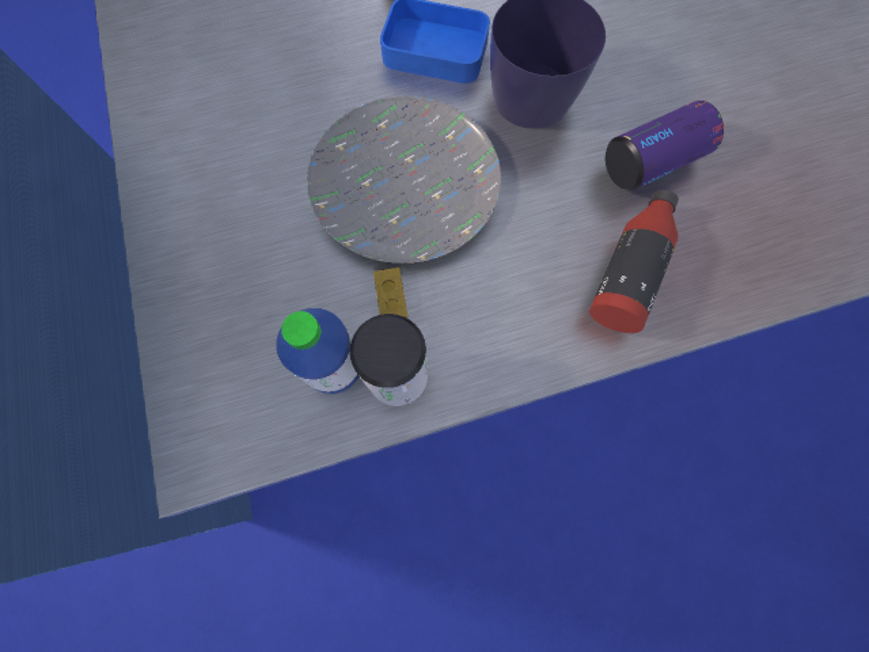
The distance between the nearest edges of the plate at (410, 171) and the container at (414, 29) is 52 mm.
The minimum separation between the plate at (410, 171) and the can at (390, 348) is 96 mm.
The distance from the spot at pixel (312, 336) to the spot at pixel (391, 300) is 156 mm.
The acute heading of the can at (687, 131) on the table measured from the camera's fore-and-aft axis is 63 deg.
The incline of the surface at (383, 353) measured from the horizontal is 0 deg.
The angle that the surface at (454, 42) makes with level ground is 0 deg.
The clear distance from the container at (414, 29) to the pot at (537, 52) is 20 mm.
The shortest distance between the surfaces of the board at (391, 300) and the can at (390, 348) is 29 mm.
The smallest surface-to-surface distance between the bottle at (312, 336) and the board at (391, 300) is 37 mm.
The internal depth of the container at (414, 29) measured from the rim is 28 mm.
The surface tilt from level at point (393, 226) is 0 deg.
